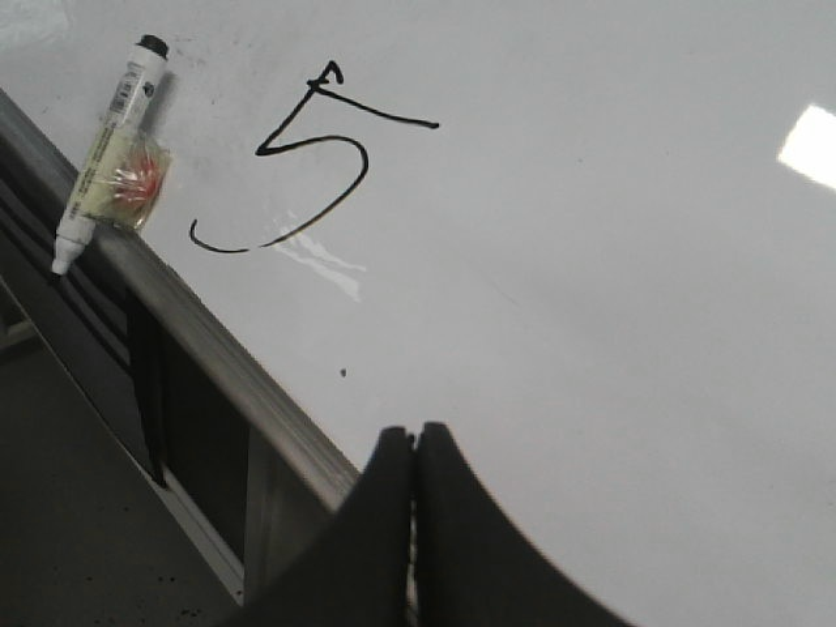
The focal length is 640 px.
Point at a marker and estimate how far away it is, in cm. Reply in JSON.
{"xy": [146, 64], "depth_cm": 31.0}
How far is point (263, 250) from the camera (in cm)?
29.2
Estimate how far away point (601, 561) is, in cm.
21.9
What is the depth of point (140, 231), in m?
0.322
